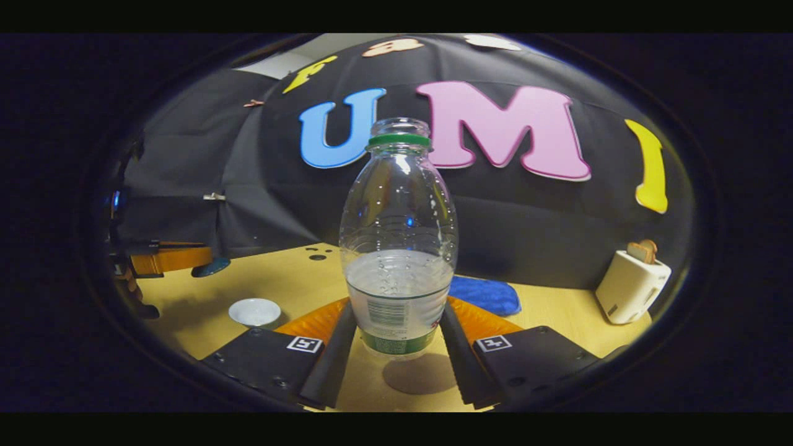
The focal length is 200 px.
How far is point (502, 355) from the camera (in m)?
0.06
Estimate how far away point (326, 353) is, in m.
0.08
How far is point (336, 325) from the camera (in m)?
0.10
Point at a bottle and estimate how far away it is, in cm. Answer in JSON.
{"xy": [398, 233], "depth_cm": 9.0}
